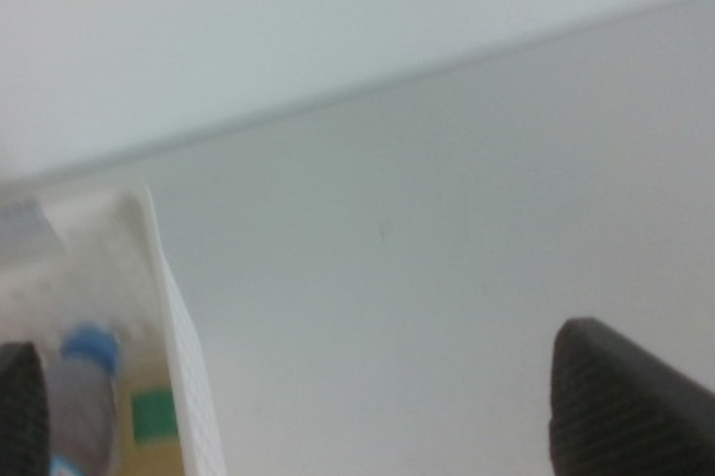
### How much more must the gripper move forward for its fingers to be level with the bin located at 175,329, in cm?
19.5 cm.

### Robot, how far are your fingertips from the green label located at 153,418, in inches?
14.4 in.

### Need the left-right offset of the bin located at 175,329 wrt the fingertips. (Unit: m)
0.048 m to the left.

